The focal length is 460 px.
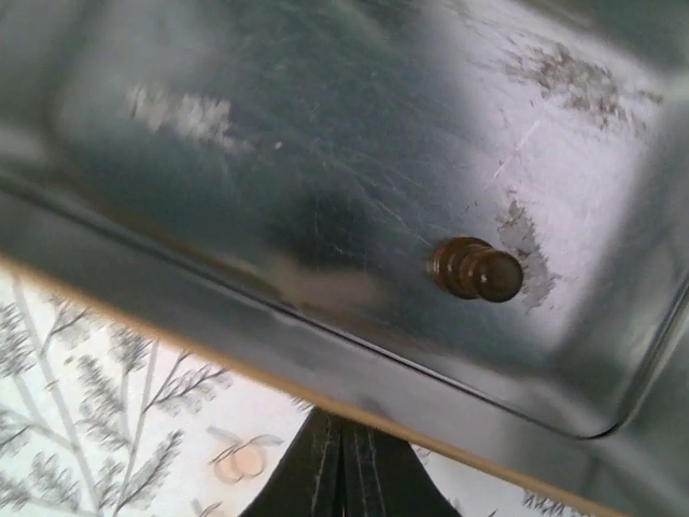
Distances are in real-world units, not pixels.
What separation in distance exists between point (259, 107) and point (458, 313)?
73mm

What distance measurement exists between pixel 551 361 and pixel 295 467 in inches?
3.40

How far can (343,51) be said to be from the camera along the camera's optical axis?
0.115m

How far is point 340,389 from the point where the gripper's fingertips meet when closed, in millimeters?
25

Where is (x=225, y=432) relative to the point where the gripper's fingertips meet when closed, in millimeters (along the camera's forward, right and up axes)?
(27, -33, -12)

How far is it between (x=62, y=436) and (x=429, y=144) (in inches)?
4.83

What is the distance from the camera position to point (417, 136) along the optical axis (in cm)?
11.7

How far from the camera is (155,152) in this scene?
115 millimetres

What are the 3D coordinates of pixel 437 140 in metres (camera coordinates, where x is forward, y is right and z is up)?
(0.118, 0.024, 0.030)

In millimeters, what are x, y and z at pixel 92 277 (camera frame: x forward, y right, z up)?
(117, -65, -5)

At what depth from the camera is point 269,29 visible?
113mm

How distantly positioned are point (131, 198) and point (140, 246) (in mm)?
12

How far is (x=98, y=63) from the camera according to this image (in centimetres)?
11.2

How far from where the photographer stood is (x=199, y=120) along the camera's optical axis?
0.376 feet

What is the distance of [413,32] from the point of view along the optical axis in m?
0.115

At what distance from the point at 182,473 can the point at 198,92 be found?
0.100 metres

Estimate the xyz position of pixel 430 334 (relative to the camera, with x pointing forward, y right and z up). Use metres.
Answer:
(0.121, 0.022, -0.020)

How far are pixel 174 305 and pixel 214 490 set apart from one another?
5.2 cm

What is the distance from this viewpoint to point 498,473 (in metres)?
0.123

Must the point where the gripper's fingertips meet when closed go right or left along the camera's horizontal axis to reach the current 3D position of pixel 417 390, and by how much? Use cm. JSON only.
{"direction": "right", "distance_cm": 1.7}

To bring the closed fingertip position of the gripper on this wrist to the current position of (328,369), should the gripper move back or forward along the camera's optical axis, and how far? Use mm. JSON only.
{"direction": "forward", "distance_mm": 25}

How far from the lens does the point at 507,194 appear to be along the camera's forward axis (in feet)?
0.393
